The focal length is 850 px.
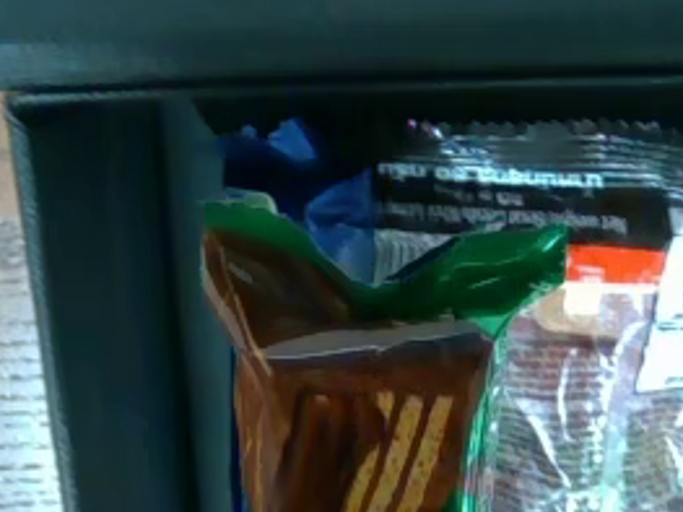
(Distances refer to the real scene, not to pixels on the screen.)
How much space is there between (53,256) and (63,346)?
0.012 meters

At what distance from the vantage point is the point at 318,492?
7.8 cm

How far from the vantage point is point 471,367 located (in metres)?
0.078

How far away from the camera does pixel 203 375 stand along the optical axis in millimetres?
163

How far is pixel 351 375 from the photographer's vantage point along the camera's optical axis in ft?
0.254

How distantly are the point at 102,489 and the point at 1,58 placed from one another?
0.213 ft

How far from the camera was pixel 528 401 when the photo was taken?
0.164 meters

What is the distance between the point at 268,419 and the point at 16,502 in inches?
5.41

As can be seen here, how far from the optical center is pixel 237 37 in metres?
0.089

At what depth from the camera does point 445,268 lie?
84mm

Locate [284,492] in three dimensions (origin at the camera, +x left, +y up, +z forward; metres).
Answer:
(0.005, -0.022, 0.078)

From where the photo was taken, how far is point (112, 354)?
0.428 ft

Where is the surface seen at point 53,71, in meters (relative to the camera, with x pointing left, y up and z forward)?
(0.031, 0.020, 0.090)

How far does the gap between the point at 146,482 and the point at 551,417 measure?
78 mm

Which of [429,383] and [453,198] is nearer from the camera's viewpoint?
[429,383]

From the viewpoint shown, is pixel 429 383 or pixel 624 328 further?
pixel 624 328

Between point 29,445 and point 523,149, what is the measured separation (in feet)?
0.408

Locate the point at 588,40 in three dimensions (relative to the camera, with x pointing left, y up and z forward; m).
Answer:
(-0.026, 0.023, 0.090)

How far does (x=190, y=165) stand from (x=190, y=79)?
0.217ft

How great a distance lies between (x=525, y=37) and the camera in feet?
0.293
